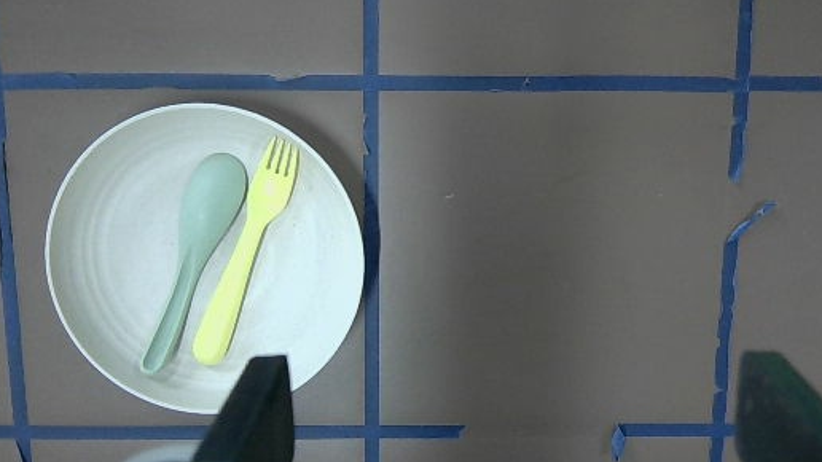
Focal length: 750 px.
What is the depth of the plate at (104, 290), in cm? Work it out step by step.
True size ≈ 20.1 cm
Edges: (53, 301), (353, 209)
Apparent size = √((353 − 53)² + (301 − 209)²) = 314 px
Depth = focal length × true size ÷ apparent size = 750 × 20.1 ÷ 314 = 48.0 cm
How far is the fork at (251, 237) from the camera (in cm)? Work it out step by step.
True size ≈ 15.6 cm
Edges: (200, 361), (290, 143)
Apparent size = √((290 − 200)² + (361 − 143)²) = 236 px
Depth = focal length × true size ÷ apparent size = 750 × 15.6 ÷ 236 = 49.6 cm
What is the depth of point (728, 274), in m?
0.50
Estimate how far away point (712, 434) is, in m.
0.51
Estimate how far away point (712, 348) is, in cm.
50.4
